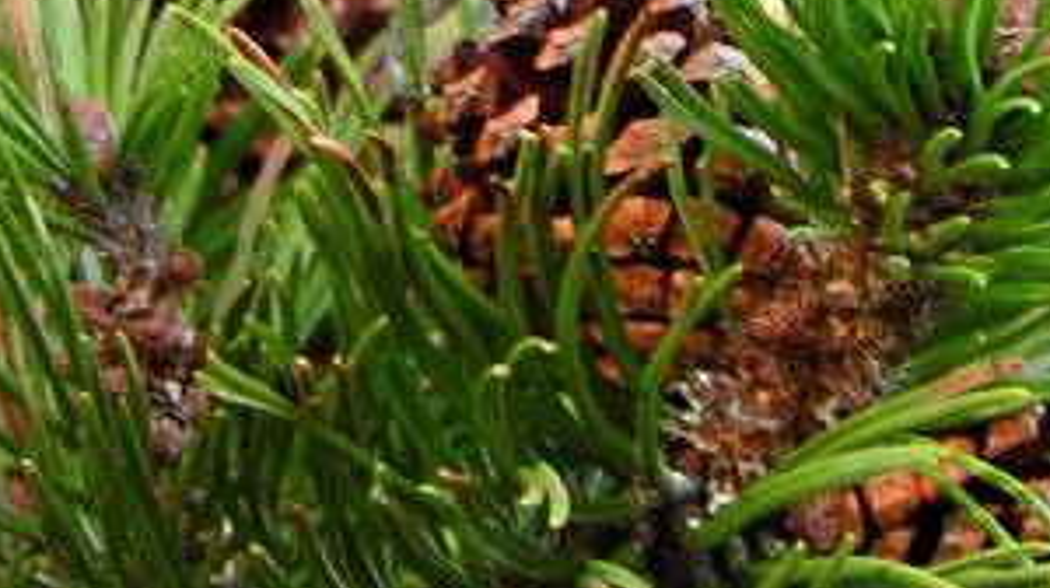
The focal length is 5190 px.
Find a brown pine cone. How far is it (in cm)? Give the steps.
Location: (659, 253)
Edge pixels: (498, 15), (834, 414)
Size in the image = √((834 − 498)² + (414 − 15)²) = 522 px
Physical size ≈ 4.1 cm
Distance from the camera = focal length × physical size / size in the image = 5190 × 4.1 / 522 = 40.8 cm
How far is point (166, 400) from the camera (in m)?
0.426
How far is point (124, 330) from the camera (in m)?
0.424
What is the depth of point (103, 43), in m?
0.434
